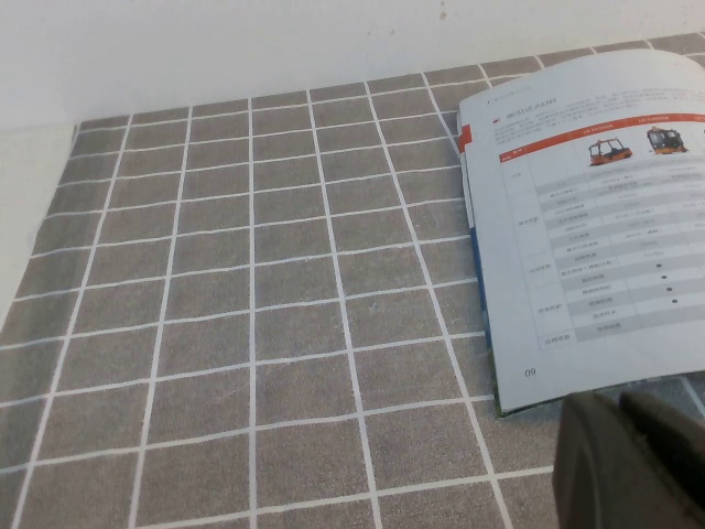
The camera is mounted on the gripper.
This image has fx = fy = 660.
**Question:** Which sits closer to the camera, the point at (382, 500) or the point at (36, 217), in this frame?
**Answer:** The point at (382, 500)

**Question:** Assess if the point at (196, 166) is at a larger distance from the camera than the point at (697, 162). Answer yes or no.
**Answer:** Yes

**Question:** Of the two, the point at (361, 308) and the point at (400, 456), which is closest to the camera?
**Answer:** The point at (400, 456)

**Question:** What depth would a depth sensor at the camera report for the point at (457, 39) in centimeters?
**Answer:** 59.6 centimeters

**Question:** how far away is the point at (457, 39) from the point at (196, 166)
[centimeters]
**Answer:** 26.2 centimeters

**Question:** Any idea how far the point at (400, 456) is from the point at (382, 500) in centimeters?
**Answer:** 2.3 centimeters

